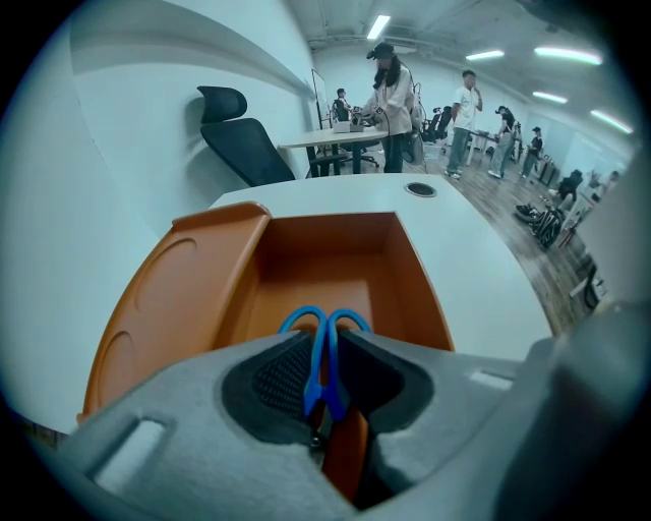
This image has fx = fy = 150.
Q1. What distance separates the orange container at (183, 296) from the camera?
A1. 8.3 cm

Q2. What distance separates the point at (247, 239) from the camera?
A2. 11.1 cm

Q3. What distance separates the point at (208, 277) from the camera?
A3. 9.2 cm

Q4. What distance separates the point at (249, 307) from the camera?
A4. 13.2 cm

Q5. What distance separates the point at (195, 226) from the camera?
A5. 13.8 cm

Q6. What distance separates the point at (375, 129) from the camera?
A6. 112.5 cm

